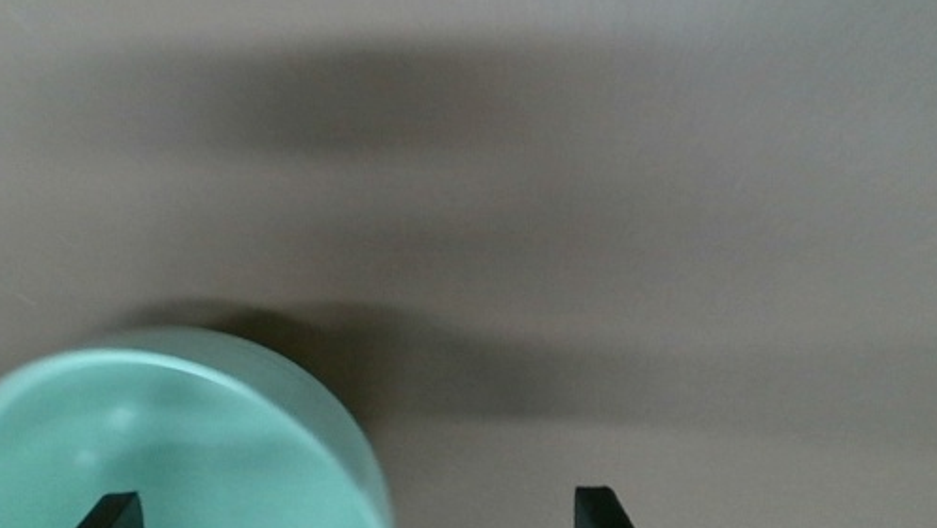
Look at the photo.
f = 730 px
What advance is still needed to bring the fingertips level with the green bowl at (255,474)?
7.8 centimetres
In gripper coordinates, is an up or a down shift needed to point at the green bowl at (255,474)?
down
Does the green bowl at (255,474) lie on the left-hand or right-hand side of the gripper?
left
